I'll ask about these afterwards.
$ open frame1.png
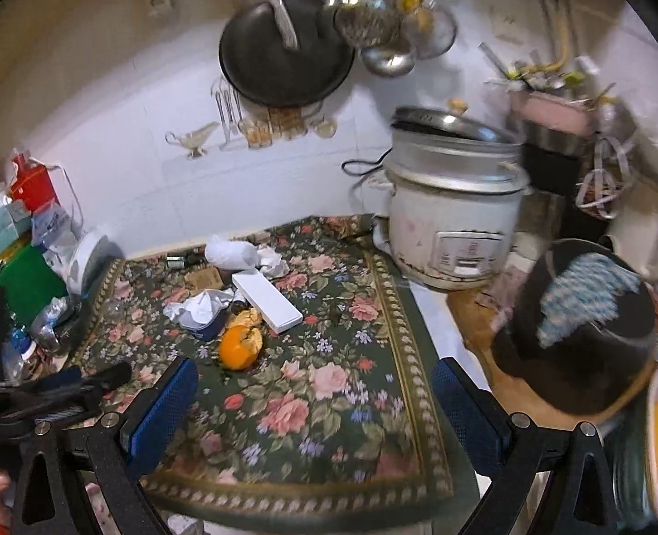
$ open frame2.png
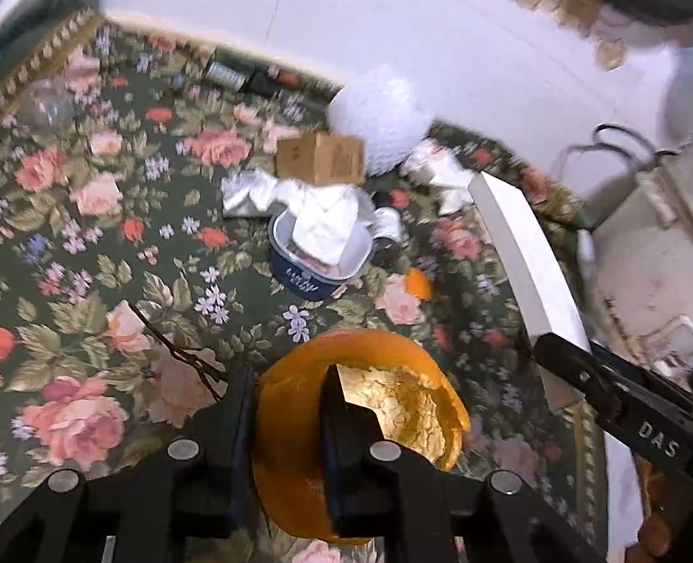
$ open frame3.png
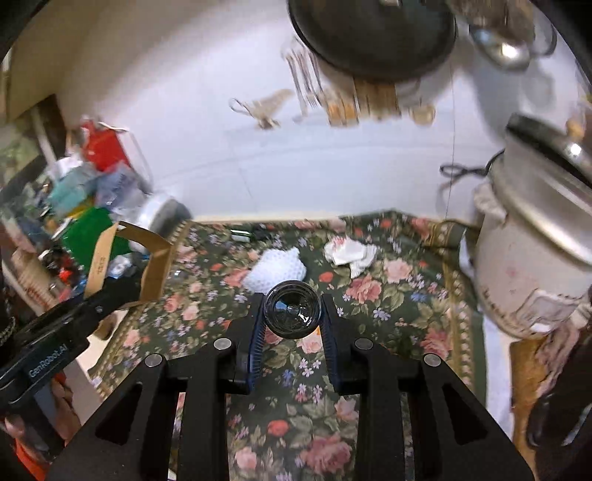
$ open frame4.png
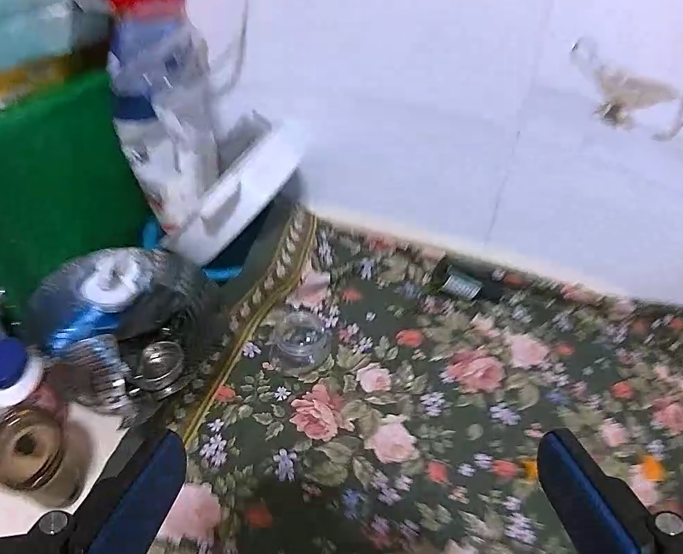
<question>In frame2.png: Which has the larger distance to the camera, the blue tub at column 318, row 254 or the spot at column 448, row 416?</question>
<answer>blue tub at column 318, row 254</answer>
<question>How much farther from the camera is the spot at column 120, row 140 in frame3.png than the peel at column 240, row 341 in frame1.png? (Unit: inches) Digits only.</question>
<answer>5.7</answer>
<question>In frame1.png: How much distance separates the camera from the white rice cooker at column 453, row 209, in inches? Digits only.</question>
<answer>14.0</answer>
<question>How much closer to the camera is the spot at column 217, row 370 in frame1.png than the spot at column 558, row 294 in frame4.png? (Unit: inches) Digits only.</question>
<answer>4.2</answer>
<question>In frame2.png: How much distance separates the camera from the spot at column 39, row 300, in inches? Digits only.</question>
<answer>8.0</answer>
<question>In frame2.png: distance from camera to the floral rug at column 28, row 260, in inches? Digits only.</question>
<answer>8.3</answer>
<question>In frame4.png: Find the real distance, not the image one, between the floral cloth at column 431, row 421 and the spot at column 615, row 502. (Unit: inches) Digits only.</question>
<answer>12.0</answer>
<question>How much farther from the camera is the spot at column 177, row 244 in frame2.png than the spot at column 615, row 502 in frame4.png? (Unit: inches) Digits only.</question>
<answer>8.0</answer>
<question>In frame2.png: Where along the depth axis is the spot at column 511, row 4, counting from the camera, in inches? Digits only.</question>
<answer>13.0</answer>
